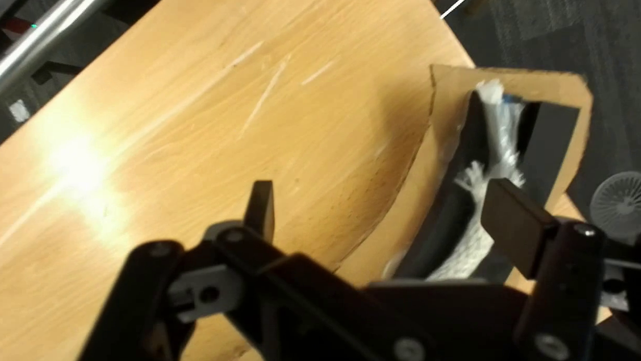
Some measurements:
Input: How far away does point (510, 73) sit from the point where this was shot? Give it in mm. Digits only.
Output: 251
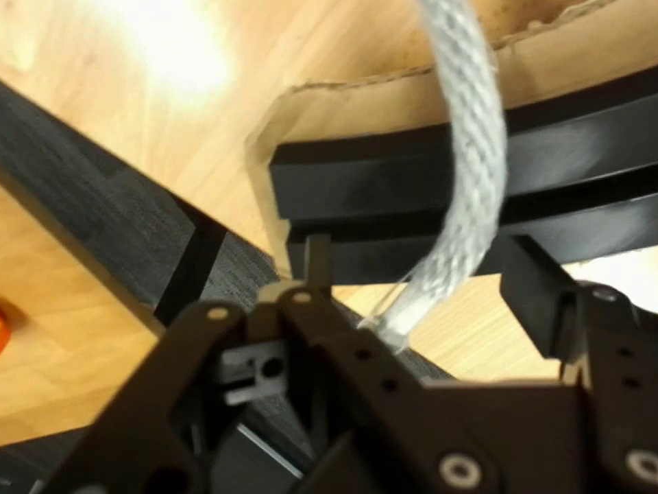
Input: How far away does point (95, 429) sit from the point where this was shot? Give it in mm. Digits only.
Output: 83
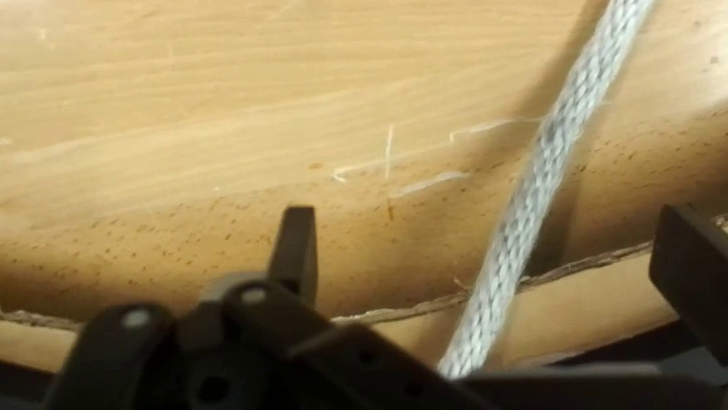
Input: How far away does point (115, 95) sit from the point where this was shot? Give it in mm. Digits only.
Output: 296
